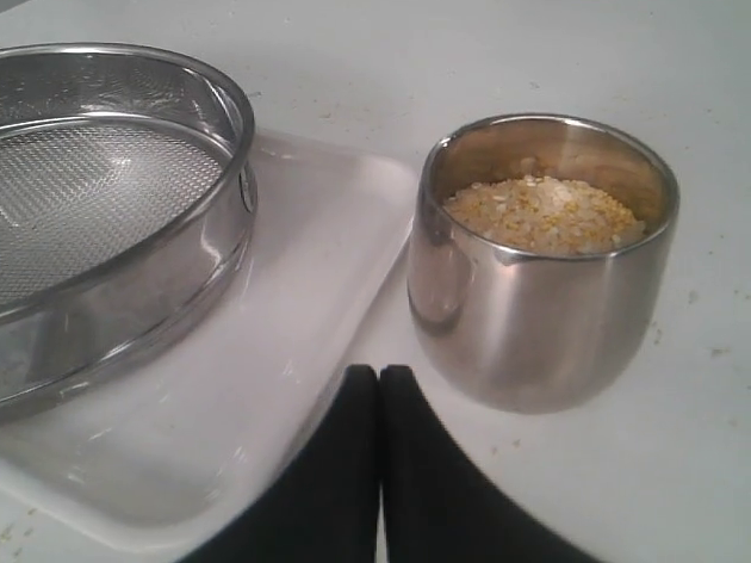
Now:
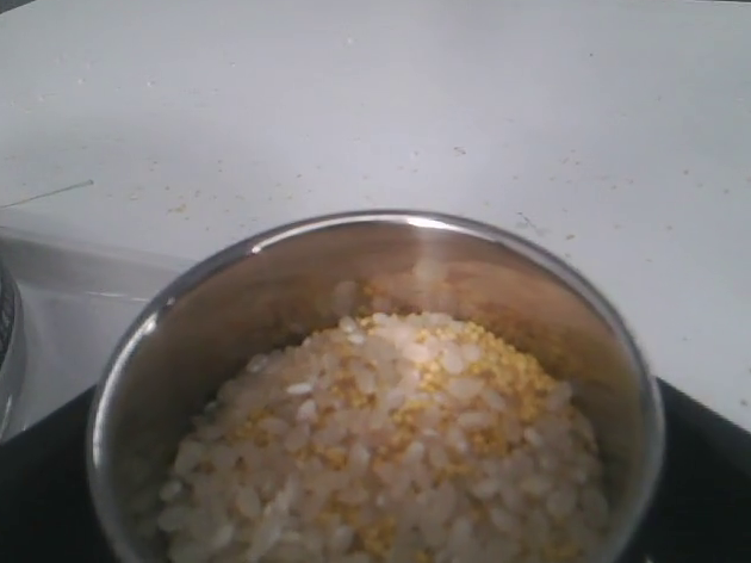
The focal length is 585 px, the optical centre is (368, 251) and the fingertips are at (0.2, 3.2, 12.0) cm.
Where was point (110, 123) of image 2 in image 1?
[262, 50]
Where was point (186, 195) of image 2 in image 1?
[329, 106]
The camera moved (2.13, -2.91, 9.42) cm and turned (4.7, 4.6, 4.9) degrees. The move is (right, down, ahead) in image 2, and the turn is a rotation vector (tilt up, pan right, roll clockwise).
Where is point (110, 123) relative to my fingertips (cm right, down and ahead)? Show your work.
Match in image 1: (262, 50)
Lens distortion: small
With the camera's turn undone = (262, 50) rotated by (-4.7, -4.6, -4.9) degrees = (201, 111)
Parallax in x = 201 - 110 = 91 px
Pixels from centre = 201 - 368 = -167 px
Depth = (focal length · move right - pixels from centre · move ahead) / parallax = (585 · 2.13 - (-167) · 9.42) / 91 = (1246.05 - (-1573.14)) / 91 = 2819.19 / 91 = 31.0 cm
Right of the camera ≈ -13.5 cm
Down from the camera ≈ -6.7 cm
From the fingertips = (right, down, depth) - fingertips = (-13.5, -6.7, 31.0) - (0.2, 3.2, 12.0) = (-13.7, -9.9, 19.0) cm
Between the fingers? no
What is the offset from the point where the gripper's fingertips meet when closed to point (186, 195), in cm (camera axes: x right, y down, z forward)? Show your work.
Match in image 1: (329, 106)
Lens distortion: small
With the camera's turn undone = (329, 106) rotated by (-4.7, -4.6, -4.9) degrees = (272, 161)
Parallax in x = 272 - 186 = 86 px
Pixels from centre = 272 - 368 = -96 px
Depth = (focal length · move right - pixels from centre · move ahead) / parallax = (585 · 2.13 - (-96) · 9.42) / 86 = (1246.05 - (-904.32)) / 86 = 2150.37 / 86 = 25.0 cm
Right of the camera = (x - centre x) · depth / focal length = (186 - 368) · 25.0 / 585 = -7.8 cm
Down from the camera = (y - centre y) · depth / focal length = (195 - 251) · 25.0 / 585 = -2.4 cm
From the fingertips = (right, down, depth) - fingertips = (-7.8, -2.4, 25.0) - (0.2, 3.2, 12.0) = (-8.0, -5.6, 13.0) cm
Between the fingers? no
